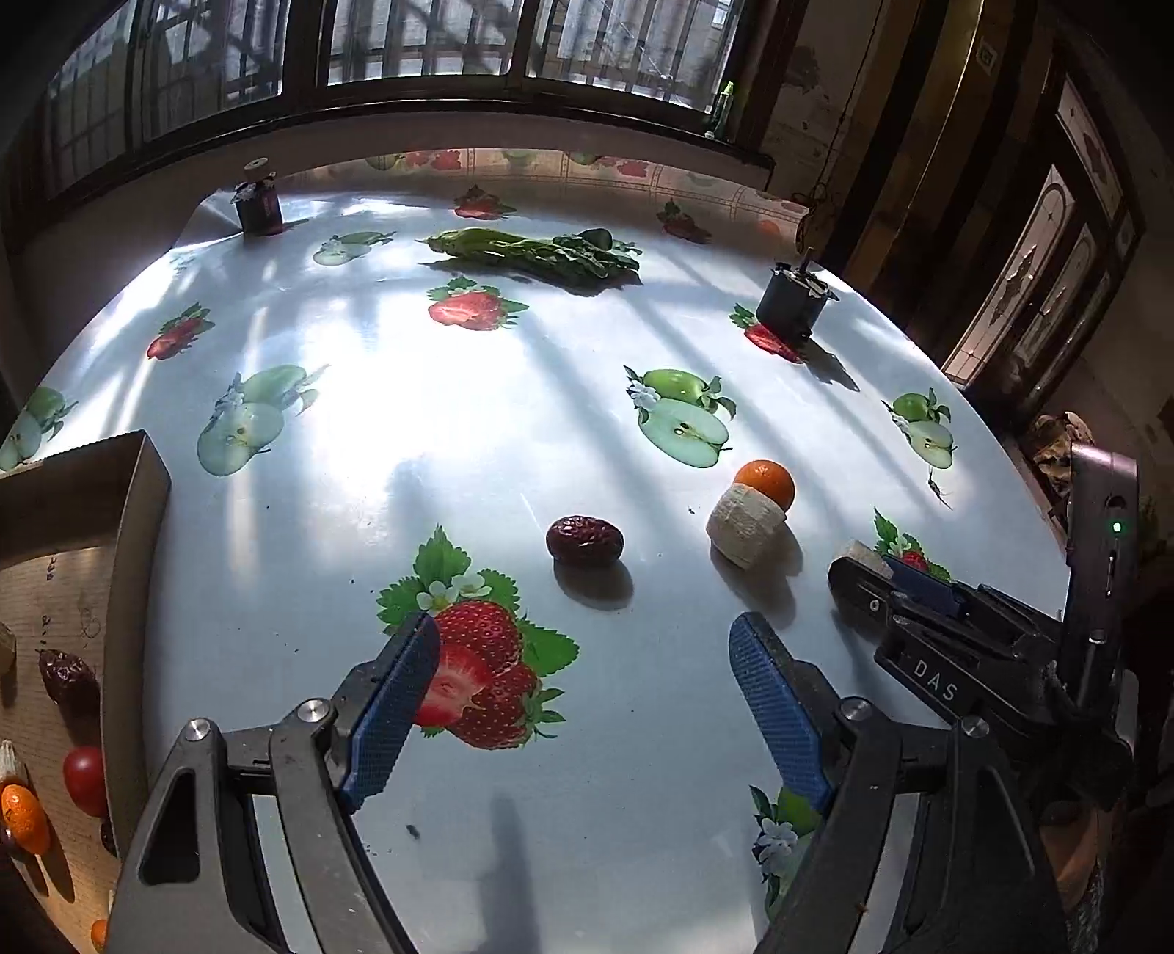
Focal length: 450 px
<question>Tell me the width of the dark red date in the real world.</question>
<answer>About 0.9 inches across.</answer>
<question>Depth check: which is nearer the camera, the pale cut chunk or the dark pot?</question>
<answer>Going with the pale cut chunk.</answer>
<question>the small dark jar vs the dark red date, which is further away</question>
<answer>The small dark jar, I'd say.</answer>
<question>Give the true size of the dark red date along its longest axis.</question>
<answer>It's about 1.3 inches long.</answer>
